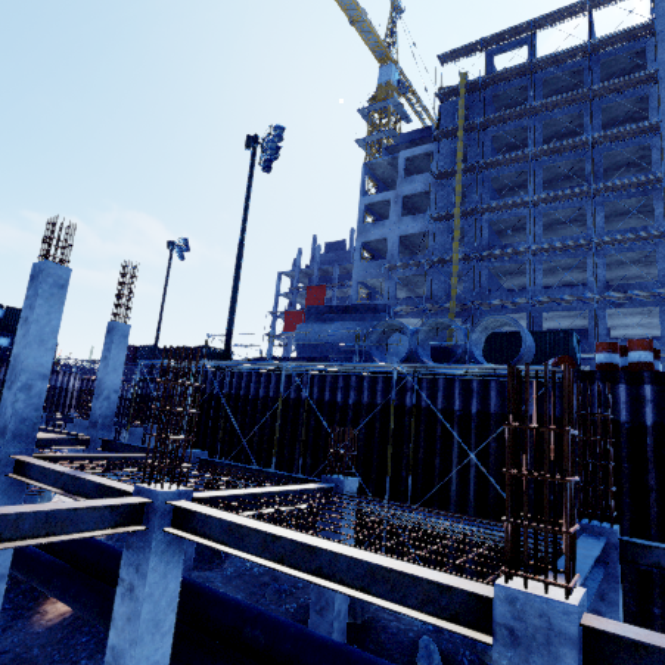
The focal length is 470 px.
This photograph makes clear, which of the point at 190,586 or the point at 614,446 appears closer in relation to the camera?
the point at 190,586

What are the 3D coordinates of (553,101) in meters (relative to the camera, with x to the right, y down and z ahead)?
(17.06, -18.08, 37.88)

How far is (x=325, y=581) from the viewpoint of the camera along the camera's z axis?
16.8 feet

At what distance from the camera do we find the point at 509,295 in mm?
37855

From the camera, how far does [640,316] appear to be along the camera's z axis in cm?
3691

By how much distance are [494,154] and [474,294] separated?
15.3m

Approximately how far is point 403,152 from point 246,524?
4545 centimetres

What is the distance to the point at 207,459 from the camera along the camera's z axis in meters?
13.0

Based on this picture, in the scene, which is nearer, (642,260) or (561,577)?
(561,577)

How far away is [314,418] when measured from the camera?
16.6 meters

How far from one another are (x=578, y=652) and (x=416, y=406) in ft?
36.6

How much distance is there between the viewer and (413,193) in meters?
44.5

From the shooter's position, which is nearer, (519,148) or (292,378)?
(292,378)

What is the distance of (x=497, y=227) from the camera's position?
42242 millimetres

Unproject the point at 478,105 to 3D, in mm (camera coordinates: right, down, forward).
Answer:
(12783, -20235, 42724)

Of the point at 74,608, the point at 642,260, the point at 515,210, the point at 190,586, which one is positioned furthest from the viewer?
the point at 515,210

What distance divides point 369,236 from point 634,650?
4383 cm

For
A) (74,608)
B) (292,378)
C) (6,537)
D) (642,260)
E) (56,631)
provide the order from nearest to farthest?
(6,537), (74,608), (56,631), (292,378), (642,260)

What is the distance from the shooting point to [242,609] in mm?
8302

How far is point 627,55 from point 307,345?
36.4m

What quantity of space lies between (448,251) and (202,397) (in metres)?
28.2

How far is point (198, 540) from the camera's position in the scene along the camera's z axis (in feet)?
20.0

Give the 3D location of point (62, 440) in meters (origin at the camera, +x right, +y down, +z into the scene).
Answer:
(-9.03, 3.58, 15.14)
